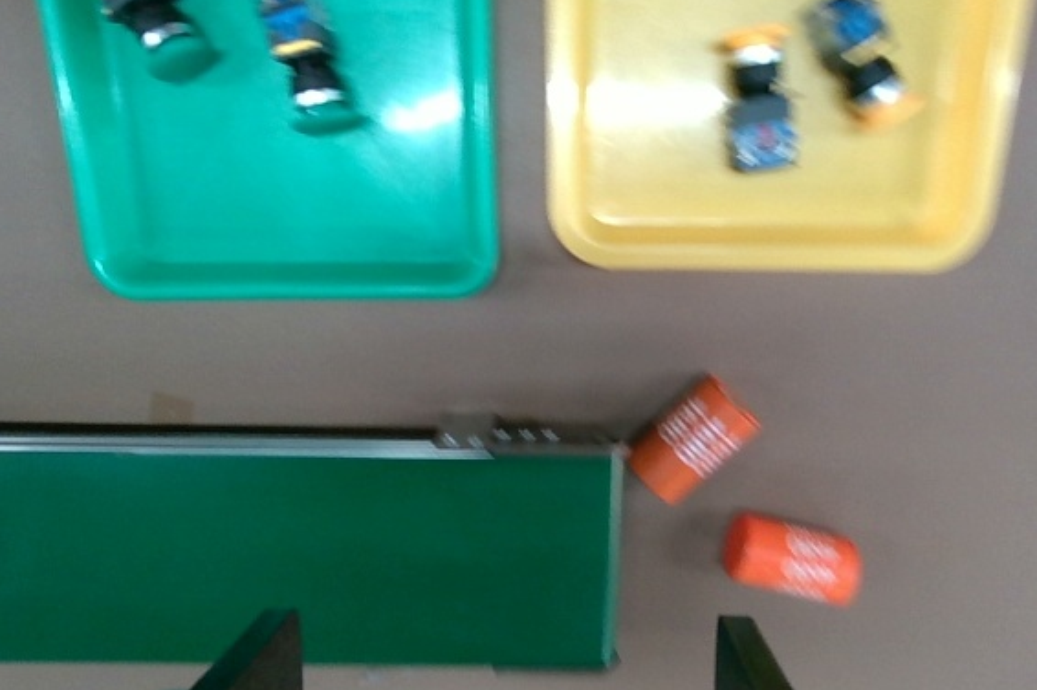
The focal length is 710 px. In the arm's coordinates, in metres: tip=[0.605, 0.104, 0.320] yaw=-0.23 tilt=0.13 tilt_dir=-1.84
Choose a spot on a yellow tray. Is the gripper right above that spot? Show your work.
Yellow tray: pixel (644, 189)
Where the gripper would land: (542, 346)
Gap right in the picture ≈ 0.065 m
Gap up in the picture ≈ 0.100 m
Picture right, in the arm's axes = (cos(yaw), sin(yaw)) = (cos(-0.23), sin(-0.23)) = (0.974, -0.228)
Picture up, in the arm's axes = (-sin(yaw), cos(yaw)) = (0.228, 0.974)
Move = gap right × picture right + gap up × picture up = 0.065 × (0.974, -0.228) + 0.100 × (0.228, 0.974) = (0.086, 0.083) m
Goal = tip + move = (0.605, 0.104) + (0.086, 0.083) = (0.691, 0.187) m
Length of the move = √(0.086² + 0.083²) = 0.120 m
Lined up (within 0.02 m)? 0.120 ≥ 0.02, so no
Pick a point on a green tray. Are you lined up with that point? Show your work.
Green tray: pixel (204, 198)
Where the gripper would land: (542, 346)
Gap right in the picture ≈ -0.213 m
Gap up in the picture ≈ 0.098 m
Picture right, in the arm's axes = (cos(yaw), sin(yaw)) = (cos(-0.23), sin(-0.23)) = (0.974, -0.228)
Picture up, in the arm's axes = (-sin(yaw), cos(yaw)) = (0.228, 0.974)
Move = gap right × picture right + gap up × picture up = -0.213 × (0.974, -0.228) + 0.098 × (0.228, 0.974) = (-0.185, 0.144) m
Goal = tip + move = (0.605, 0.104) + (-0.185, 0.144) = (0.420, 0.248) m
Length of the move = √((-0.185)² + 0.144²) = 0.234 m
Lined up (within 0.02 m)? 0.234 ≥ 0.02, so no
